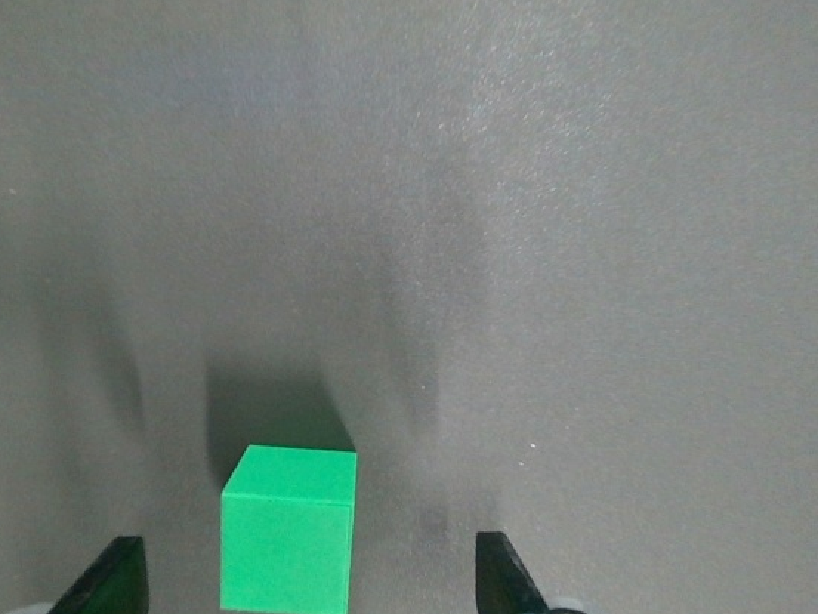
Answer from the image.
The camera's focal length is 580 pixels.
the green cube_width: 3 cm
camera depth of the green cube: 15 cm
